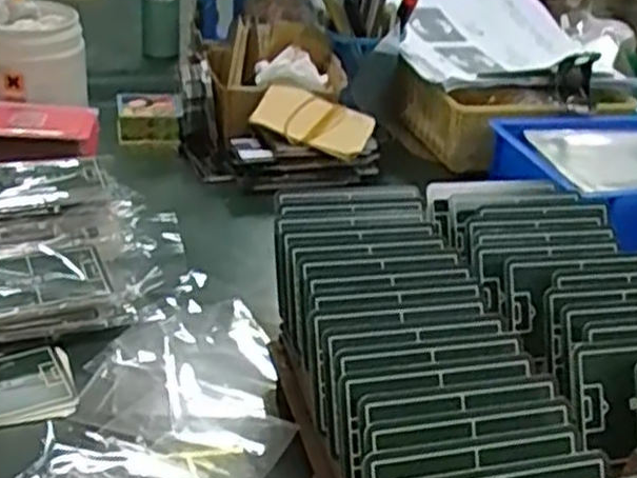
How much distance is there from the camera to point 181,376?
46.2cm

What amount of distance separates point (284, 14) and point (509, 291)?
45.8cm

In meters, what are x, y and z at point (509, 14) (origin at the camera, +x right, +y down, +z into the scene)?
(0.212, -0.250, 0.913)

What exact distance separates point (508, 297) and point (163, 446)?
0.615 ft

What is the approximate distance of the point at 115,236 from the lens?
0.564 meters

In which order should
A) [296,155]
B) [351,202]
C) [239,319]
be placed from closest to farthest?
[351,202], [239,319], [296,155]

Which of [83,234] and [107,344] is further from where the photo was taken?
[83,234]

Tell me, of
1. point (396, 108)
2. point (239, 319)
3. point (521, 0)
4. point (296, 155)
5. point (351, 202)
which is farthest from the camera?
point (521, 0)

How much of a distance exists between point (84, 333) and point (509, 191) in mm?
264

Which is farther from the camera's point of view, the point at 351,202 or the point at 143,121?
the point at 143,121

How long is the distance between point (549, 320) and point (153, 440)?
0.204 metres

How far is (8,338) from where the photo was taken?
0.469 metres

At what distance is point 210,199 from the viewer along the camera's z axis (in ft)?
2.217

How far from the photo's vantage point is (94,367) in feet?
1.522

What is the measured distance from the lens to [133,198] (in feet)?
1.882

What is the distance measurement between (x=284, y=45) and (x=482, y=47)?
0.216 metres

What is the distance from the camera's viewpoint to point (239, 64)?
30.01 inches

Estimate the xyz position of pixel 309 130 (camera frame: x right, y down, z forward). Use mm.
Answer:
(-8, -91, 684)

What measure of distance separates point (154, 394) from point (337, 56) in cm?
42.1

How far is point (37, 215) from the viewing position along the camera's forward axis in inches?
20.87

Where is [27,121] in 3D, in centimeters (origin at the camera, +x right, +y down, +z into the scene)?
(-23.5, -9.5, 66.5)

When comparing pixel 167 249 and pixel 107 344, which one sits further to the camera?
pixel 167 249

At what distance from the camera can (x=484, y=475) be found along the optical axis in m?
0.276
